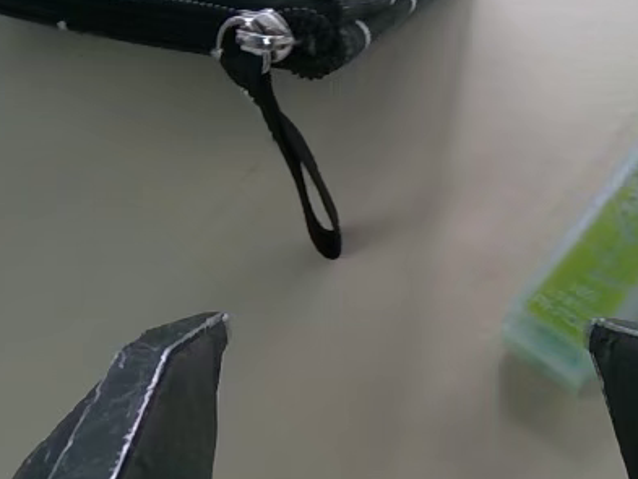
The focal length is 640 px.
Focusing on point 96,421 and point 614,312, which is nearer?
point 96,421

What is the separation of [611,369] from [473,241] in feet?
0.264

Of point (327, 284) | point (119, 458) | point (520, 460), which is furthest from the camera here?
point (327, 284)

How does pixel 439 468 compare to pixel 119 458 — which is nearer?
pixel 119 458

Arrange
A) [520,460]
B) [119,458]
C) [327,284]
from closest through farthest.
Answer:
1. [119,458]
2. [520,460]
3. [327,284]

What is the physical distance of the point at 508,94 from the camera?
190 mm

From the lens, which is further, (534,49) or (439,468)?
(534,49)

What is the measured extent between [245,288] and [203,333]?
94 millimetres

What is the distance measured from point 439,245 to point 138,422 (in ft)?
0.391

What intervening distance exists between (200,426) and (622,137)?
0.464ft

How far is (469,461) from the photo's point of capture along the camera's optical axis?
142 mm

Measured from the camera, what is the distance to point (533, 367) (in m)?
0.148

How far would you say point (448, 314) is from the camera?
0.530 ft

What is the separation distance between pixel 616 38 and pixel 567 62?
1.7 centimetres

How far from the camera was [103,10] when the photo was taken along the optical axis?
14.7cm

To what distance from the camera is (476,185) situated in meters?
0.178

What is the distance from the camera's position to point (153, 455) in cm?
6.6

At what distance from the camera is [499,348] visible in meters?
0.153

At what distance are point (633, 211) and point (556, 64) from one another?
0.060 metres

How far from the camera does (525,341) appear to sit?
0.152 m

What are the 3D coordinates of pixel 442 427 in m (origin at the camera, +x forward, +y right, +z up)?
(0.148, 0.029, -0.044)

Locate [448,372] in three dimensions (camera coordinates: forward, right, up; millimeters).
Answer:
(154, 32, -33)

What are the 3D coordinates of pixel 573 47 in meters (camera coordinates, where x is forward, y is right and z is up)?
(0.192, 0.078, 0.058)
